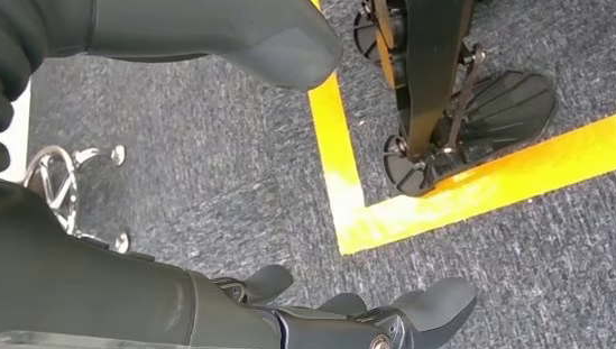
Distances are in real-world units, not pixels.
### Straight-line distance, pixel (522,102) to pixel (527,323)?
approximately 26.9 cm

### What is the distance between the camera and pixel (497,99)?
approximately 60.4 cm

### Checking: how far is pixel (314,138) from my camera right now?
approximately 80.8 cm

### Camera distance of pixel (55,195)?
approximately 121.4 cm

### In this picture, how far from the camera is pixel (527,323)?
approximately 55.7 cm

